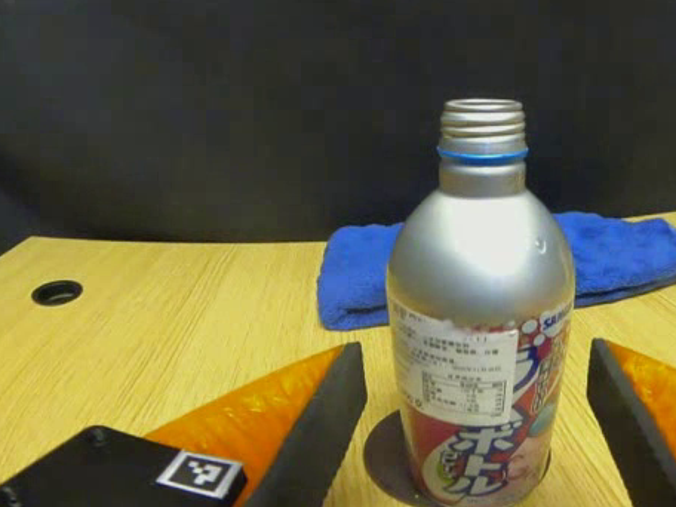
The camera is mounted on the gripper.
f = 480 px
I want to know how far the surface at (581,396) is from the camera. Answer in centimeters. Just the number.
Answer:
25.3
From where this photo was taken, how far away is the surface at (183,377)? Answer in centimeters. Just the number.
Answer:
31.3
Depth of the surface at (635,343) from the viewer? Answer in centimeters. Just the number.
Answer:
29.0
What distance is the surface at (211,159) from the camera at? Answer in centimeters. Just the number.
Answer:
45.1
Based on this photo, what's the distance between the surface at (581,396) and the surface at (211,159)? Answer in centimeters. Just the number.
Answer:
39.0
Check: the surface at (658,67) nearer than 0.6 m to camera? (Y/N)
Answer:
Y
